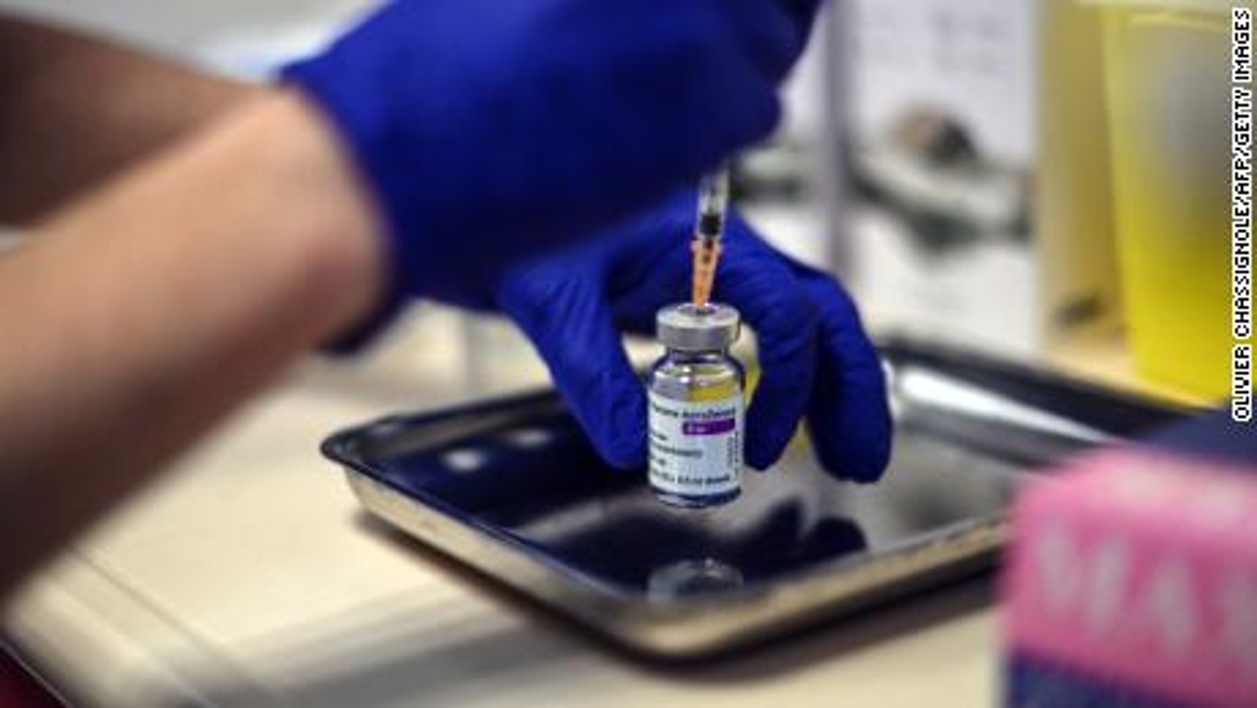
I want to know how far the vaccine vial @ (698, 405) is from the camera.
Answer:
608 mm.
How far into the scene is the stainless steel tray @ (741, 545), counting from the camera?
Answer:
620 mm.
The vial cap @ (698, 326) is less than 300 mm from camera, true? (yes/no)
Answer:
No.
In this picture, how far from the camera is the syringe @ (709, 230)?
Answer:
628 mm.
Which of pixel (506, 214) and the blue nitrile glove @ (744, 280) is at the greater distance from the camera?
Answer:
The blue nitrile glove @ (744, 280).
